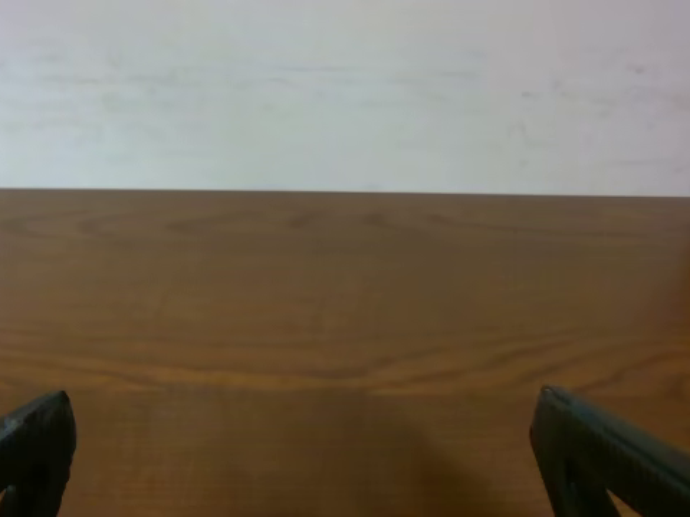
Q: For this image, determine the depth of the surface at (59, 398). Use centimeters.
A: 8.6 centimeters
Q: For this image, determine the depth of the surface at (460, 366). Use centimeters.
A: 35.2 centimeters
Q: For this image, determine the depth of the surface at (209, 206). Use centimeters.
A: 55.2 centimeters
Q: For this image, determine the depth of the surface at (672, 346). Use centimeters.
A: 39.1 centimeters
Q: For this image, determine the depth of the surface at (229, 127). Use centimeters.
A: 54.4 centimeters
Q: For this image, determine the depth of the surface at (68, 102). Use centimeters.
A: 51.8 centimeters
